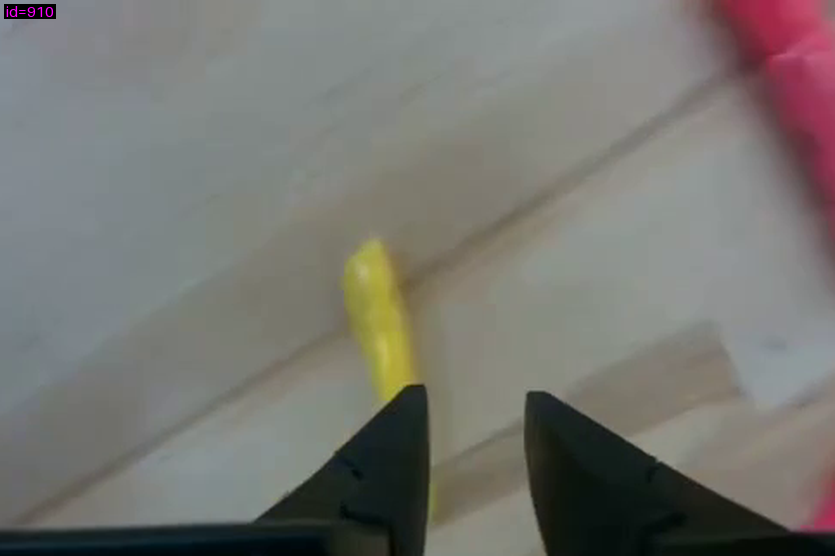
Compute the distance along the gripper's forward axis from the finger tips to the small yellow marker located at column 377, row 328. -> 0.047 meters
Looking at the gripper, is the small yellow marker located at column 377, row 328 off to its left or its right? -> left
